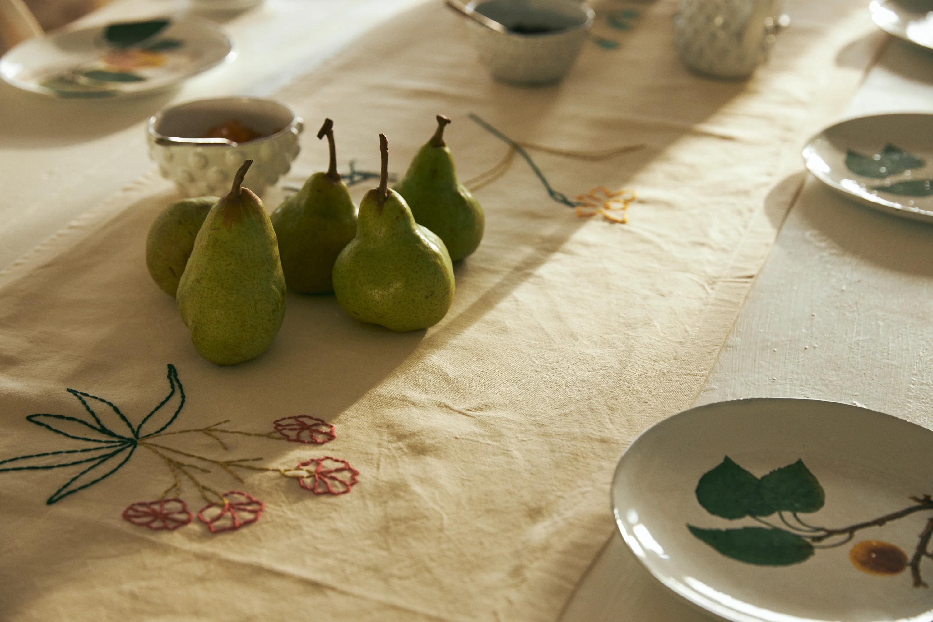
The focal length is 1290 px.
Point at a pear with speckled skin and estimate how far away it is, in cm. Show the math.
Location: (233, 281)
Edge pixels: (228, 363), (248, 160)
Size in the image = sqrt((248 - 228)**2 + (363 - 160)**2) = 204 px
Real size ~ 11.8 cm
Distance = focal length * real size / size in the image = 1290 * 11.8 / 204 = 74.6 cm
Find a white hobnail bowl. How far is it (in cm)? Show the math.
Location: (223, 155)
Edge pixels: (150, 149), (298, 136)
Size in the image = sqrt((298 - 150)**2 + (149 - 136)**2) = 149 px
Real size ~ 10.3 cm
Distance = focal length * real size / size in the image = 1290 * 10.3 / 149 = 89.2 cm
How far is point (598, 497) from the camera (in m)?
0.682
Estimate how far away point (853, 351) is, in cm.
77.5
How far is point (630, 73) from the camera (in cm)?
116.8
